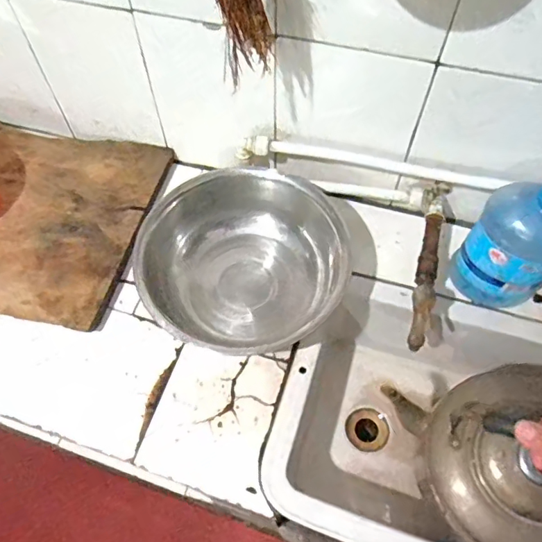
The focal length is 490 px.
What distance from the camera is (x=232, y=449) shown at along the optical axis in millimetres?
669

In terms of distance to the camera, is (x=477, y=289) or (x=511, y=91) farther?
(x=477, y=289)

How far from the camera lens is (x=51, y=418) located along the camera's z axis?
2.267ft

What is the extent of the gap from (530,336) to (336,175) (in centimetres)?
37.9

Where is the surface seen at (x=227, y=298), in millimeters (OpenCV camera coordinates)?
(-71, 45, 788)

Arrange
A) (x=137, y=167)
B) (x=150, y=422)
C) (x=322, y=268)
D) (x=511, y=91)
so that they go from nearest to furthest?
(x=511, y=91), (x=150, y=422), (x=322, y=268), (x=137, y=167)

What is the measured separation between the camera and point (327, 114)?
0.72m

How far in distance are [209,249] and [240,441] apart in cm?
31.2

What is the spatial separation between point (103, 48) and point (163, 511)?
1.11 meters

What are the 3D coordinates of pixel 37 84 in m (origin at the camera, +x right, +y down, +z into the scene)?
(-0.408, -0.326, 0.851)

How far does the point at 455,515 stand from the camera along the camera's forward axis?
57.0 cm

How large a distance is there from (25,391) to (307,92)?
1.959 feet

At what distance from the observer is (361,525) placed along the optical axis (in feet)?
2.02

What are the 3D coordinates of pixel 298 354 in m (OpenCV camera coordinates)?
(0.041, 0.125, 0.740)

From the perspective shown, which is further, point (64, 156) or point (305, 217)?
point (64, 156)

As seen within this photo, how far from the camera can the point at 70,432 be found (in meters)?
0.68

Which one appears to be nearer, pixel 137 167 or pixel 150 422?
pixel 150 422

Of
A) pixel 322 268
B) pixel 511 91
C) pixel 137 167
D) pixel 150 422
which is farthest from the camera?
pixel 137 167

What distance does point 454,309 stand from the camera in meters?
0.76

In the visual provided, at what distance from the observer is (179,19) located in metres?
0.66

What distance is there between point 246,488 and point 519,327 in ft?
1.52

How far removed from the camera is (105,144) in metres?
0.89

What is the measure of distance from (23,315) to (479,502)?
66.5 centimetres
